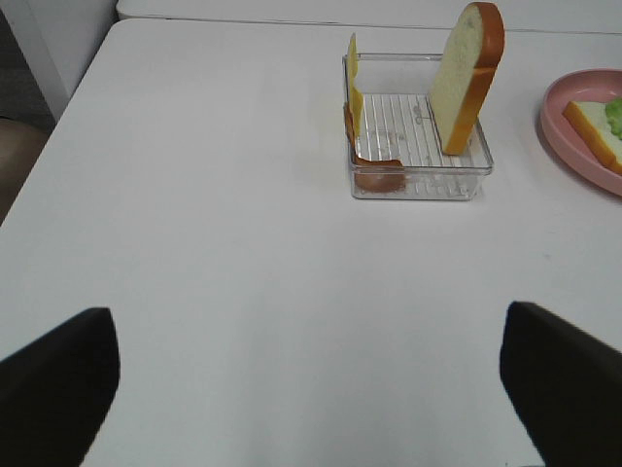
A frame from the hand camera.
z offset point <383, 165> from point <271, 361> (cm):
8.3
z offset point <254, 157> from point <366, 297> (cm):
10.9
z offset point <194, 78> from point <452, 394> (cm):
24.9
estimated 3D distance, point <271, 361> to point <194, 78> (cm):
38.6
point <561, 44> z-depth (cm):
67.9
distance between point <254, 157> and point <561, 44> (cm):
47.7
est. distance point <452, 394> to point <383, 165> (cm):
20.5
